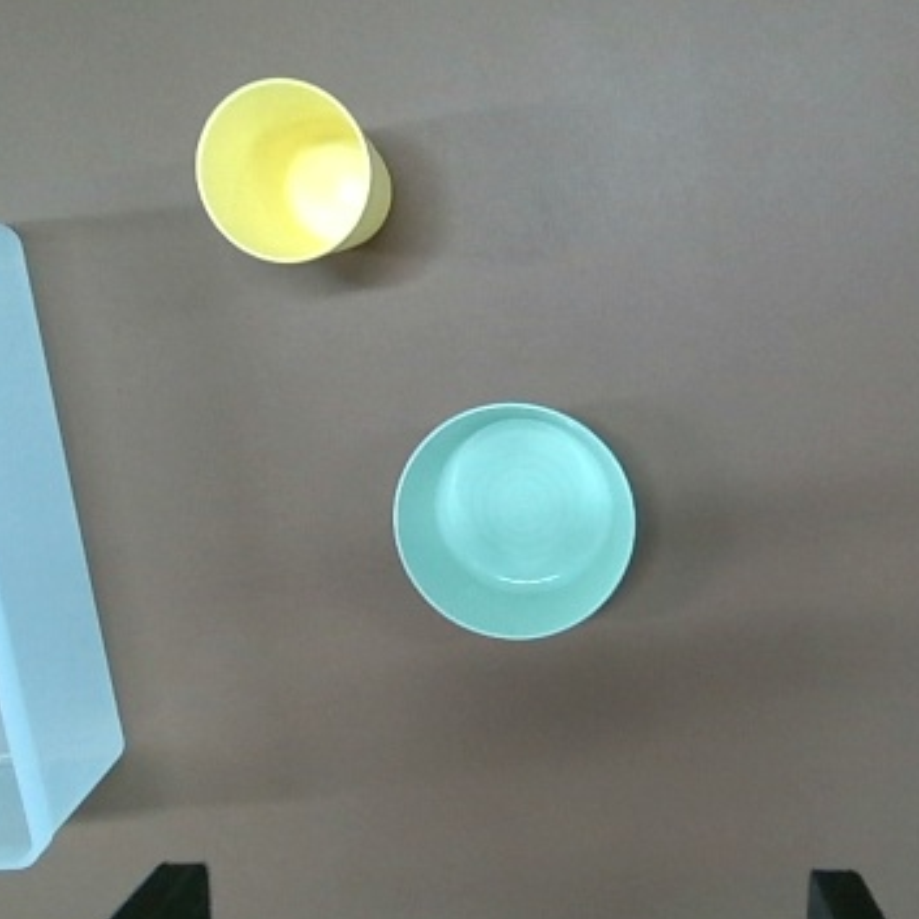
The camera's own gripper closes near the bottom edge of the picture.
Is the gripper more to the left than the cup near (295, 186) is? Format: JSON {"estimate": false}
How far to go forward till I'm level with the cup near (295, 186)? Use centimeters. Format: JSON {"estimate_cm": 36.7}
What vertical correction in the tool frame aligns the tool tip with the cup near (295, 186)? Use centimeters. Format: JSON Count down as positive. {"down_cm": -19.3}
